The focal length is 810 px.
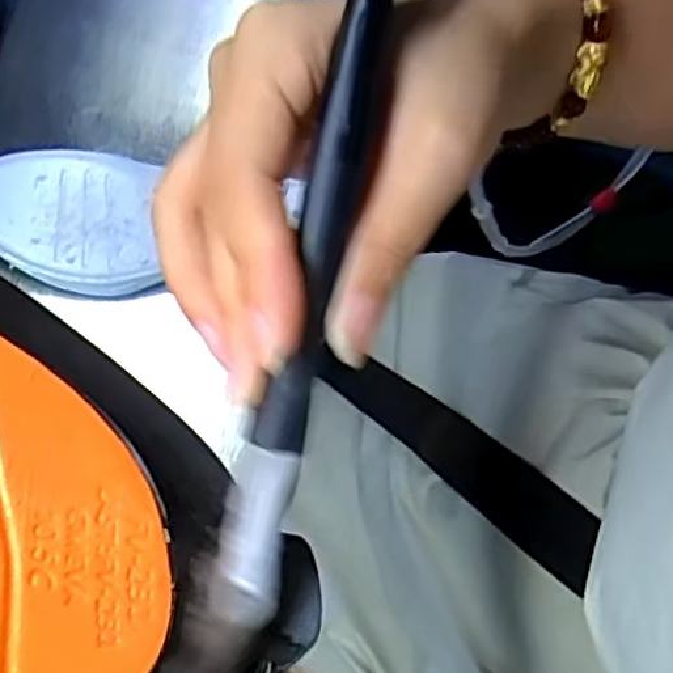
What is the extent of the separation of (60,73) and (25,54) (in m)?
0.026

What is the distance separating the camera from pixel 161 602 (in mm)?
187

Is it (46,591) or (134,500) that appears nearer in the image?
(46,591)

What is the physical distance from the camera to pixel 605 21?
24.5 centimetres

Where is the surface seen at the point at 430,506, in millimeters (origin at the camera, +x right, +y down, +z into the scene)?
(49, 89, 433)

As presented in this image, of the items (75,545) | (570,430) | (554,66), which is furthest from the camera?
(570,430)

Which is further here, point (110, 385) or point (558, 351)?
point (558, 351)

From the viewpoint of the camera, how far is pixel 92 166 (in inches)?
19.98

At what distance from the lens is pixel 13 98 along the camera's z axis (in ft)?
1.751

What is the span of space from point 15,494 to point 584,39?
0.673ft

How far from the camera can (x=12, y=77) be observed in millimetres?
533

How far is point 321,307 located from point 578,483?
0.745 ft

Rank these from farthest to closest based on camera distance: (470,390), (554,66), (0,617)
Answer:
(470,390), (554,66), (0,617)

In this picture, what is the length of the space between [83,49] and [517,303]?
340mm

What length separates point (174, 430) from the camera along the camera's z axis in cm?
21.7

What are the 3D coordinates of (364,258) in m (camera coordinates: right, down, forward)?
(0.006, -0.018, 0.184)

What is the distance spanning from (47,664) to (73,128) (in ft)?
1.474

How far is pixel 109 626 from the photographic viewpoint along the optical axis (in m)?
0.176

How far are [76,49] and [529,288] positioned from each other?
1.126 feet

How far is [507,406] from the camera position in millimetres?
410

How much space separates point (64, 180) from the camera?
1.664ft

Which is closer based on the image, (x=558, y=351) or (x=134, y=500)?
(x=134, y=500)

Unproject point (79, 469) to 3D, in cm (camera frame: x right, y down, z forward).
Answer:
(-6.2, 3.2, 19.4)
